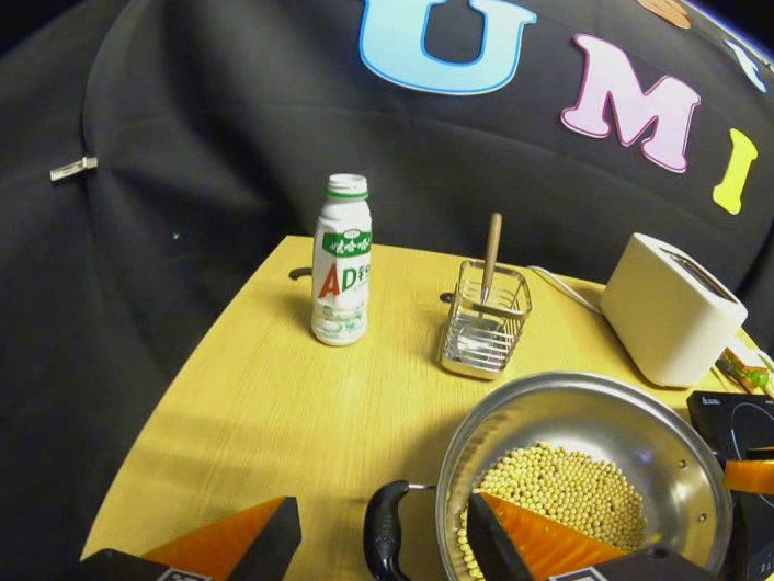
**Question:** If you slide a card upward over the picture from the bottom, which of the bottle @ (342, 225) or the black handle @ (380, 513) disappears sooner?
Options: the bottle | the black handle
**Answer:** the black handle

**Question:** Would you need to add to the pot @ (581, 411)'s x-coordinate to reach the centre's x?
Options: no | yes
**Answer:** no

